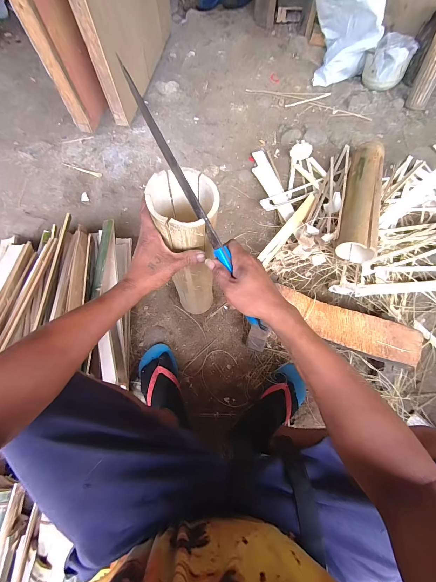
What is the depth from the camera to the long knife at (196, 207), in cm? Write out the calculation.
Edges: (118, 58), (255, 325)
Actual span across the line of sight ≈ 41.9 cm
Apparent span = √((255 - 118)² + (325 - 58)²) = 300 px
Focal length ≈ 260 px
Distance = focal length × actual span / apparent span = 260 × 41.9 / 300 = 36.3 cm
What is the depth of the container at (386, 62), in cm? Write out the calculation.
Edges: (400, 33), (370, 90)
Actual span across the line of sight ≈ 26.3 cm
Apparent span = √((400 - 370)² + (90 - 33)²) = 64 px
Distance = focal length × actual span / apparent span = 260 × 26.3 / 64 = 106.8 cm
